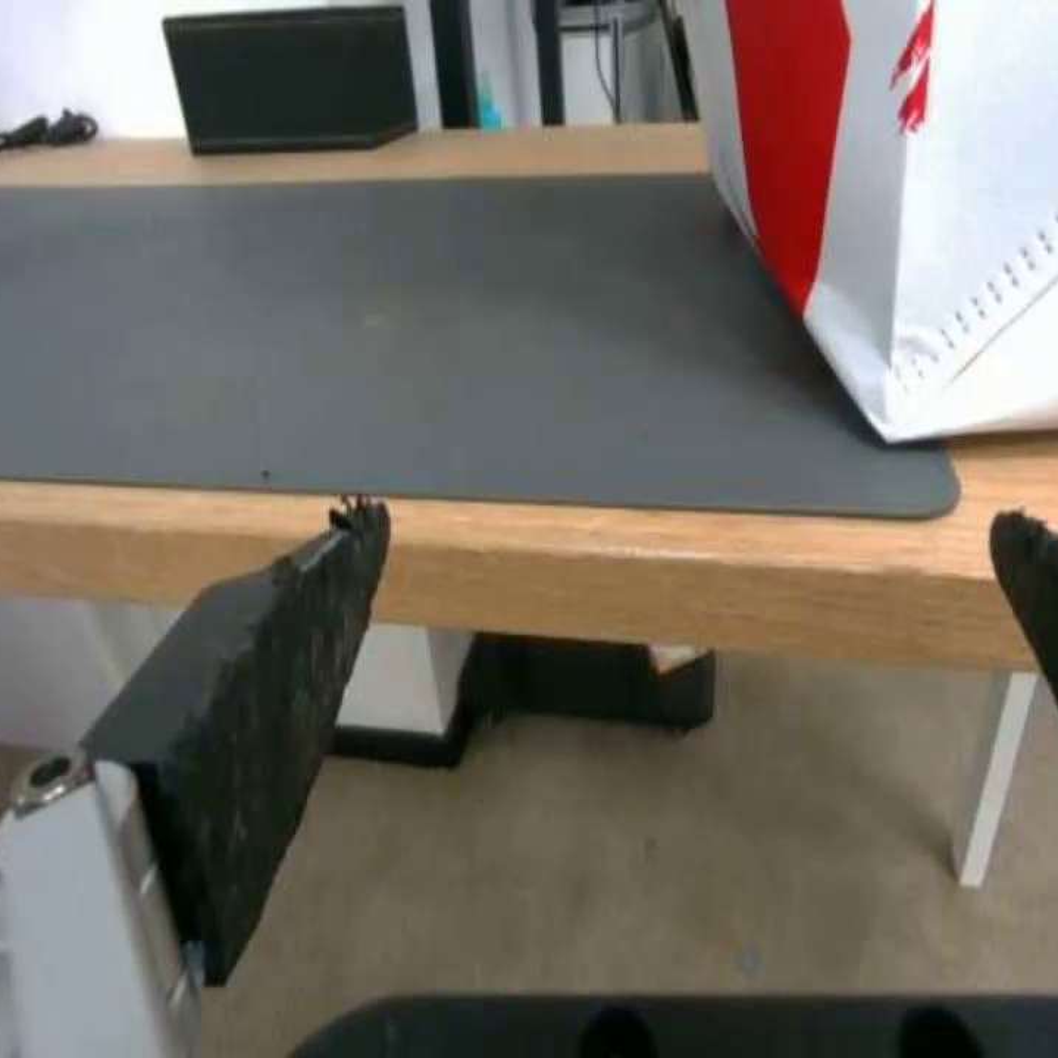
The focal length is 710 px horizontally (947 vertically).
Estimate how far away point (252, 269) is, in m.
0.410
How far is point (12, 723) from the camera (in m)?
1.344
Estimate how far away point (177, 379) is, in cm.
29.8
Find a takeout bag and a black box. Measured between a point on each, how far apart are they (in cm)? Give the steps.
Takeout bag: at (1029, 210), depth ≈ 19.5 cm
Black box: at (318, 78), depth ≈ 69.7 cm
Difference in the image plane ≈ 49.5 cm
Depth difference = 69.7 − 19.5 = 50.2 cm
Total distance = √(difference in the image plane² + depth difference²) = √(49.5² + 50.2²) = 70.5 cm
